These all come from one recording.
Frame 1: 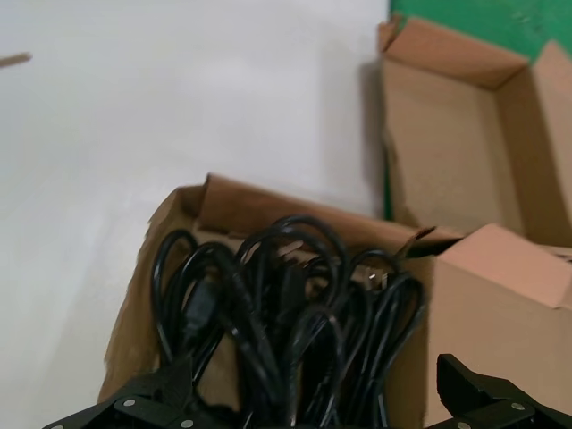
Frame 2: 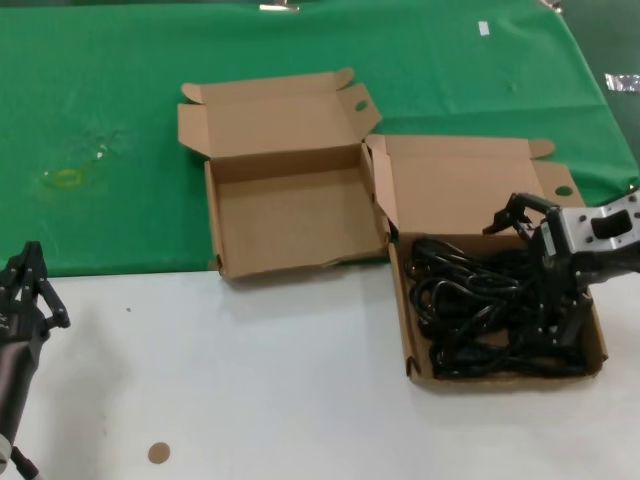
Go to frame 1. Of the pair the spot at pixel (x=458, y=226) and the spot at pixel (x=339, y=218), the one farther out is the spot at pixel (x=458, y=226).
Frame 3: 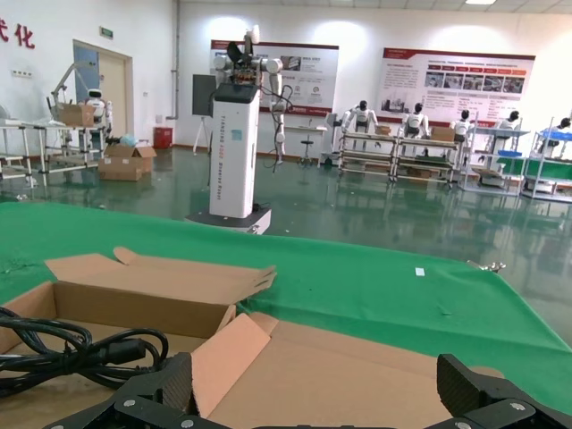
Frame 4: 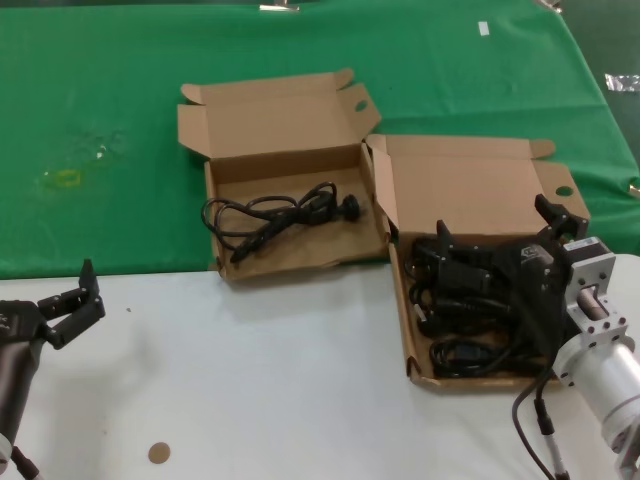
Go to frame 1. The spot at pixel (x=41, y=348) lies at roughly 24 centimetres from the camera.
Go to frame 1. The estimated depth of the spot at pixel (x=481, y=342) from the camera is 32 centimetres.
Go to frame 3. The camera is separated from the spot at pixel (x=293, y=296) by 58 centimetres.
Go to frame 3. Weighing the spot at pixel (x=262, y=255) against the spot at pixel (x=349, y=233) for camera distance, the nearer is the spot at pixel (x=262, y=255).
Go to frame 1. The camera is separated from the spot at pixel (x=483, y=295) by 33 centimetres.
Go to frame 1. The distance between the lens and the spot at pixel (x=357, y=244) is 30 centimetres.
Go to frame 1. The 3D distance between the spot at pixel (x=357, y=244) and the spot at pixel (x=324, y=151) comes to 11 centimetres.
